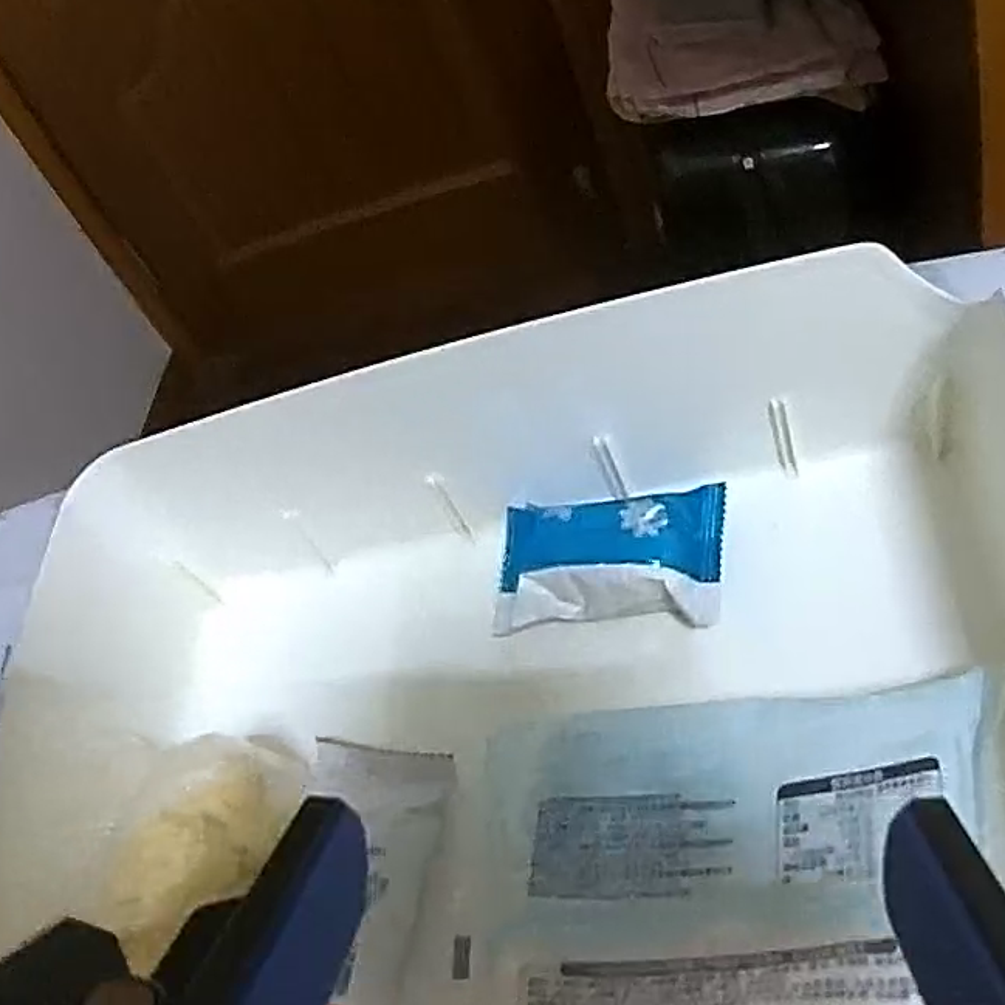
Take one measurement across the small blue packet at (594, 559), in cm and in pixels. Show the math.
Real size ~ 7.0 cm
Edges: (504, 563), (721, 554)
Size in pixels = sqrt((721 - 504)**2 + (563 - 554)**2) = 217 px
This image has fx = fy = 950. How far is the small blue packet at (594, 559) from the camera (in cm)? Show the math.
Distance = focal length * real size / size in pixels = 950 * 7.0 / 217 = 30.6 cm
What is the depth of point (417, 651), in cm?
32.4
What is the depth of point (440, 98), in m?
1.227
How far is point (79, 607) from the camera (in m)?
0.286
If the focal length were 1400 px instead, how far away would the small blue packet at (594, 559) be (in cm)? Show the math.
Distance = focal length * real size / size in pixels = 1400 * 7.0 / 217 = 45.2 cm
